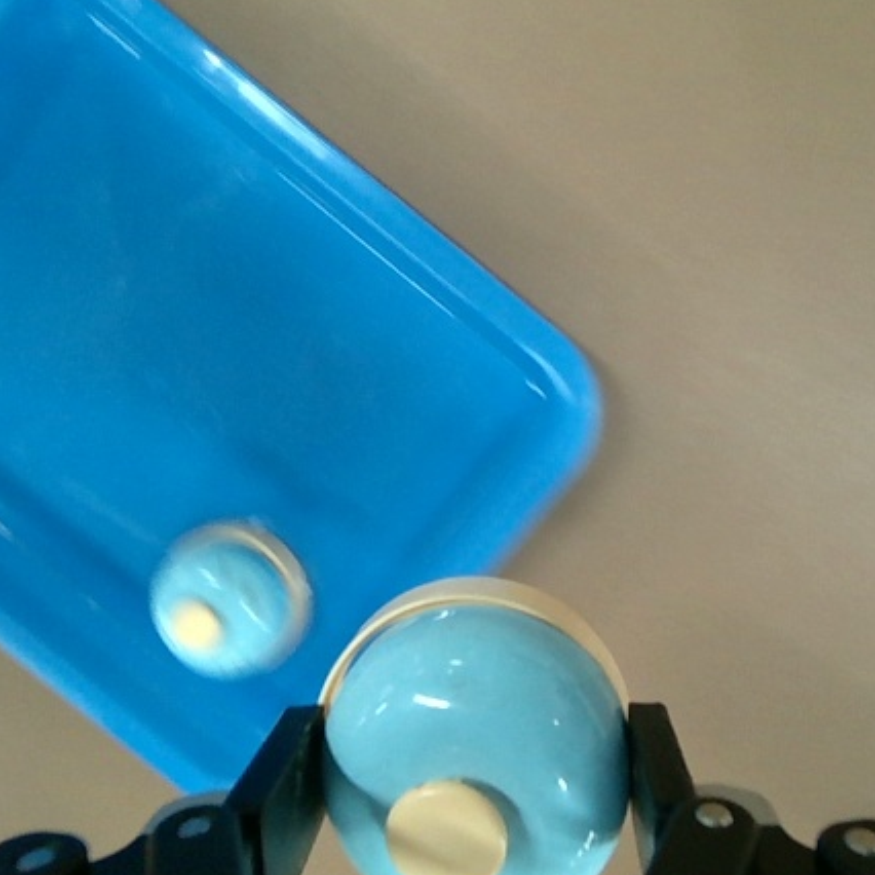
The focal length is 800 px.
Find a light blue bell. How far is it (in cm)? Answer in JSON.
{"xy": [483, 724], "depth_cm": 13.0}
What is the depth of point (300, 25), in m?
0.32
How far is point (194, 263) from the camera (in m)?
0.34
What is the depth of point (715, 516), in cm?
33.8
